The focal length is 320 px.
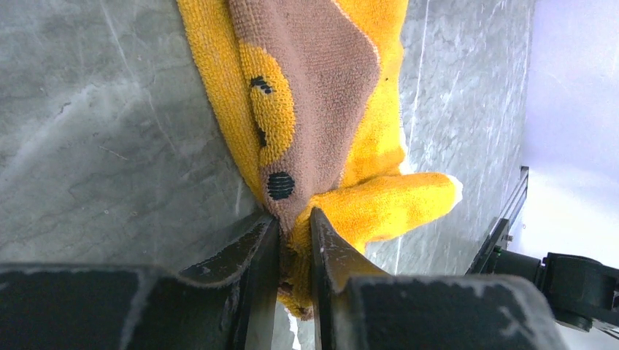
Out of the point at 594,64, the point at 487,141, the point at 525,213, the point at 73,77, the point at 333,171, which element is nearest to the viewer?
the point at 73,77

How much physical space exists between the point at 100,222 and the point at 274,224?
57mm

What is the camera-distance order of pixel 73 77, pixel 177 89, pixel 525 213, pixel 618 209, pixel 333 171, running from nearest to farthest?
1. pixel 73 77
2. pixel 177 89
3. pixel 333 171
4. pixel 618 209
5. pixel 525 213

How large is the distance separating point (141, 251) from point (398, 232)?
0.408ft

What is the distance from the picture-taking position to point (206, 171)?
4.86 inches

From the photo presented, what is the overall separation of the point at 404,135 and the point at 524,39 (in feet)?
1.315

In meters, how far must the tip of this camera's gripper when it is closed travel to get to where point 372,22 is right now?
0.100

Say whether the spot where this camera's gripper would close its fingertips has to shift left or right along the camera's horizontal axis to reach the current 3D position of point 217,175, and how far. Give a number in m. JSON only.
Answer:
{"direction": "left", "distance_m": 0.031}

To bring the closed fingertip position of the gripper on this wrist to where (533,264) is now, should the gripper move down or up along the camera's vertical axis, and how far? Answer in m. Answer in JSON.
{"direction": "down", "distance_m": 0.104}

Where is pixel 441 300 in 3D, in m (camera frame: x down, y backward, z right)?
(0.013, -0.032, 0.014)

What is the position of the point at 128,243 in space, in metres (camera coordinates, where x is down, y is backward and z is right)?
(0.022, -0.106, -0.061)

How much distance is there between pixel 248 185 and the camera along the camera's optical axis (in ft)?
0.446

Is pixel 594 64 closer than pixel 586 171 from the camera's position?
Yes

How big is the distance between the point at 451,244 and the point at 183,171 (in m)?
0.328

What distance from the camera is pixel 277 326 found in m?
0.165

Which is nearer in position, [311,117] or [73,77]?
[73,77]

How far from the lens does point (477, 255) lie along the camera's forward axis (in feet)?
1.464

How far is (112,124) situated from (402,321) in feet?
0.334

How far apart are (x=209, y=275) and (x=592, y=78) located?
707 millimetres

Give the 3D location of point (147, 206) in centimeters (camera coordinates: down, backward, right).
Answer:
(1.0, -10.9, -5.6)

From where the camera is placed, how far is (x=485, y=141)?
1.300ft

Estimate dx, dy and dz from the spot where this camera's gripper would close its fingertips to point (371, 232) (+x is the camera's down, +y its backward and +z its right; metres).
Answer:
(0.010, -0.007, 0.037)

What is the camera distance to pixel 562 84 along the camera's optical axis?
0.559 metres

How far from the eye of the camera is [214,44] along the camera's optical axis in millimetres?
109

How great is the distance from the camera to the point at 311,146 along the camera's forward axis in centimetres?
13.2

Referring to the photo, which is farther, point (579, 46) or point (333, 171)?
point (579, 46)

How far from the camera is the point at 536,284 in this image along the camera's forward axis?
0.416 meters
